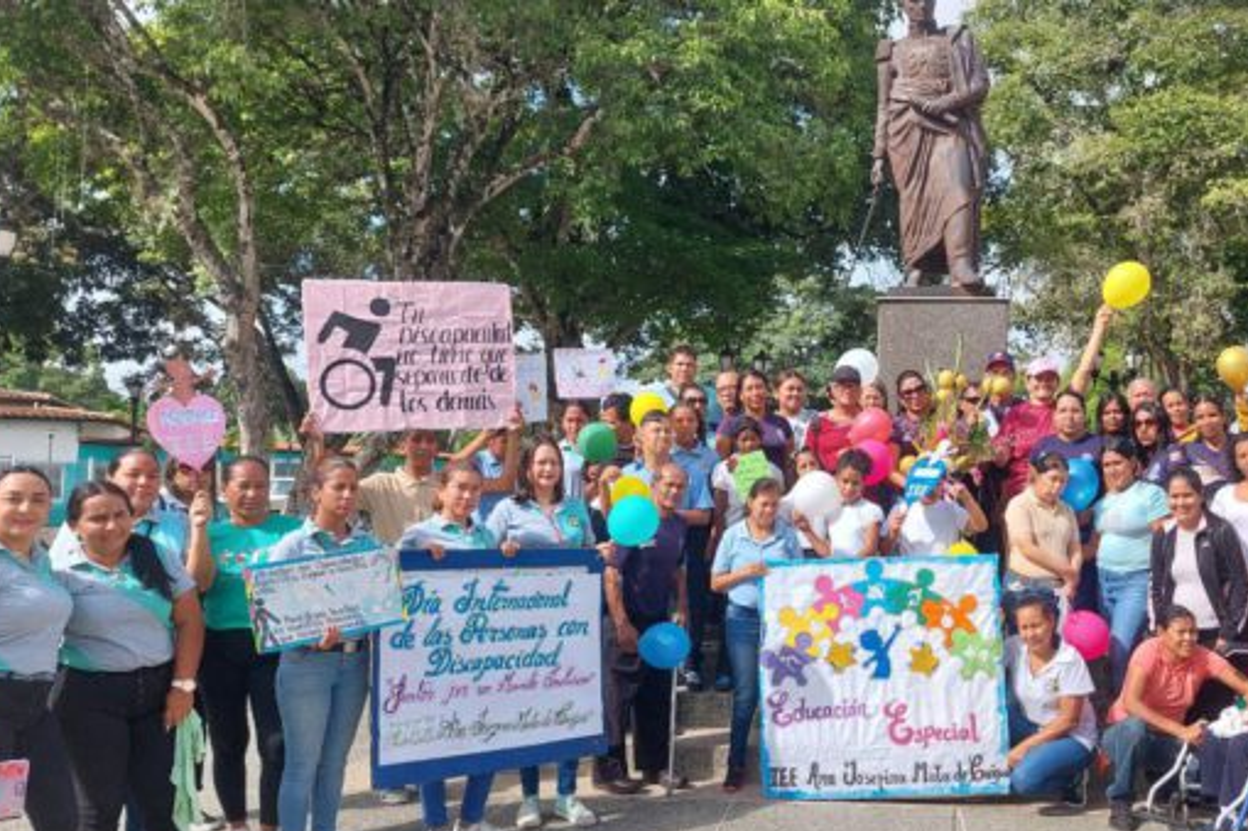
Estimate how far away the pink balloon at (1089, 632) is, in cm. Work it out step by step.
Endpoints: (1087, 609), (1087, 661)
Physical span: about 26.6 cm
Apparent span = 661 - 609 = 52 px
Focal length: about 1300 px
Depth = focal length * physical span / apparent span = 1300 * 26.6 / 52 = 665.0 cm
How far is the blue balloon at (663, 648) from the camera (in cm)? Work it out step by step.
Endpoints: (636, 645), (690, 645)
Physical span: about 27.4 cm
Apparent span = 690 - 636 = 54 px
Depth = focal length * physical span / apparent span = 1300 * 27.4 / 54 = 659.6 cm
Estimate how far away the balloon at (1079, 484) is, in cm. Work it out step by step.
Endpoints: (1080, 455), (1080, 513)
Physical span: about 34.2 cm
Apparent span = 513 - 455 = 58 px
Depth = focal length * physical span / apparent span = 1300 * 34.2 / 58 = 766.6 cm
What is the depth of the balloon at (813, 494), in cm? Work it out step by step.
Endpoints: (792, 485), (840, 508)
Physical span: about 28.9 cm
Apparent span = sqrt((840 - 792)^2 + (508 - 485)^2) = 53 px
Depth = focal length * physical span / apparent span = 1300 * 28.9 / 53 = 708.9 cm
